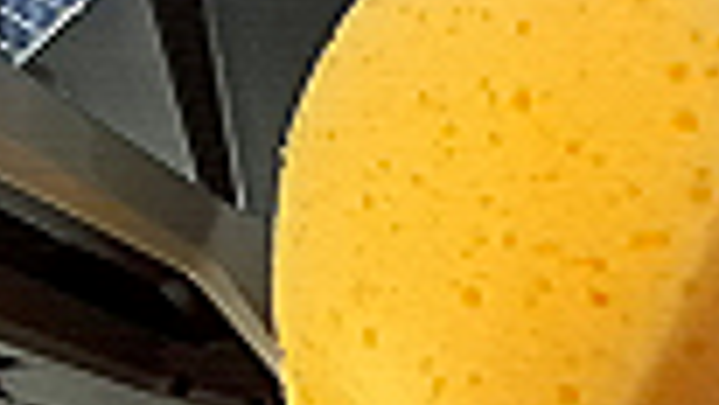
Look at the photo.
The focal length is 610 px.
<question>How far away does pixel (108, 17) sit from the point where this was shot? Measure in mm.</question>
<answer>Around 456 millimetres</answer>
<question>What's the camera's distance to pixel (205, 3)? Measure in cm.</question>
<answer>Around 44.6 centimetres</answer>
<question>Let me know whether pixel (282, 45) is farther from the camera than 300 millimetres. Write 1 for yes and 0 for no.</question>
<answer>1</answer>
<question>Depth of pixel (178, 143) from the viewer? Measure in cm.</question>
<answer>Around 44.5 centimetres</answer>
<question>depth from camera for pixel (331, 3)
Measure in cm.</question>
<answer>Around 37.1 centimetres</answer>
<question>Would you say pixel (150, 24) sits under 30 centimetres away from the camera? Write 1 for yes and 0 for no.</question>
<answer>0</answer>
